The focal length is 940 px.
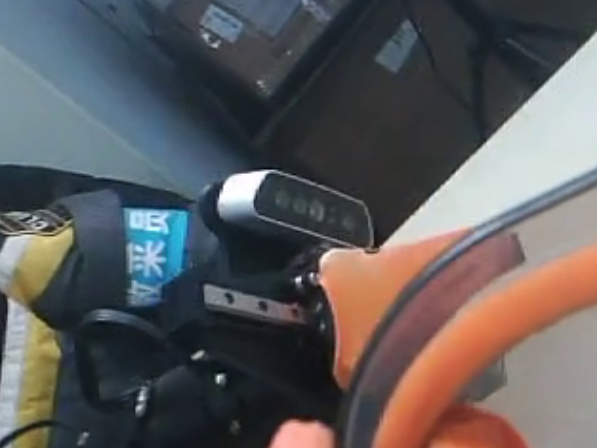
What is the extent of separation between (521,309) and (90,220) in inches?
33.87

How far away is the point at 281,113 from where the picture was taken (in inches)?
76.61

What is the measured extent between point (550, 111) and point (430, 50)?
3.142ft

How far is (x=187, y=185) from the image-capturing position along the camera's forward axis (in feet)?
5.178

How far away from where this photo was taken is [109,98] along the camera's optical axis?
167.7 centimetres

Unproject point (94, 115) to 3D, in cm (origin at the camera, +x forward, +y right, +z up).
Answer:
(152.4, -32.0, 17.1)

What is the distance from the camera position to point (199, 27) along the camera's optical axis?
1.871 meters

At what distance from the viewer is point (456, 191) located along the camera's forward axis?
3.046 ft

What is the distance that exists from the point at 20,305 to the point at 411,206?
42.76 inches

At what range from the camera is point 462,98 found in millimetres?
1805

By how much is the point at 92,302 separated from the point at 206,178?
81.6cm

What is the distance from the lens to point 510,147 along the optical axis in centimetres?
90.9

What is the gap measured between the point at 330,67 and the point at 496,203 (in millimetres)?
1104

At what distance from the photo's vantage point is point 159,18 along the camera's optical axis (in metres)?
1.936

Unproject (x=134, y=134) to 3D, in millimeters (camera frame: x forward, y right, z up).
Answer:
(1593, -270, 148)

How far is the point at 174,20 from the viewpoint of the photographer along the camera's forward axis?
74.17 inches

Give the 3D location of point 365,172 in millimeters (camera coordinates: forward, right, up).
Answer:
(1871, 133, 103)

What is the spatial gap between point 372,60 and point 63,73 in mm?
610
